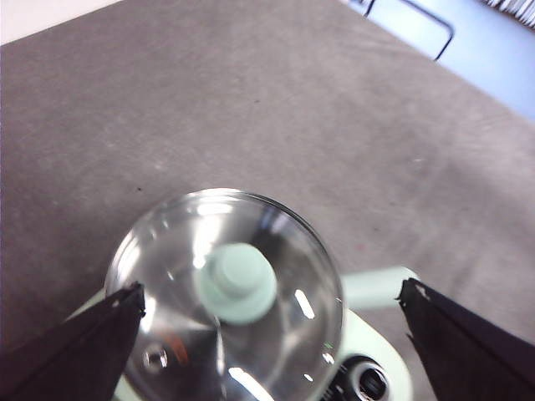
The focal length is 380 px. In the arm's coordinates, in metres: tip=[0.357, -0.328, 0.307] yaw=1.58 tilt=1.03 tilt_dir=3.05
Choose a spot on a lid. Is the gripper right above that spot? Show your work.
Lid: at (238, 276)
Going straight down, the gripper lands at: (236, 390)
Offset right in the image ≈ -0.008 m
Offset up in the image ≈ 0.047 m
Image right, in the arm's axes = (cos(yaw), sin(yaw)) = (cos(1.58), sin(1.58)) = (-0.009, 1.000)
Image up, in the arm's axes = (-sin(yaw), cos(yaw)) = (-1.000, -0.009)
Move = offset right × image right + offset up × image up = -0.008 × (-0.009, 1.000) + 0.047 × (-1.000, -0.009) = (-0.047, -0.008) m
Goal = tip + move = (0.357, -0.328) + (-0.047, -0.008) = (0.310, -0.336) m
Distance to move = √((-0.047)² + (-0.008)²) = 0.048 m
Lined up (within 0.02 m)? 0.048 ≥ 0.02, so no
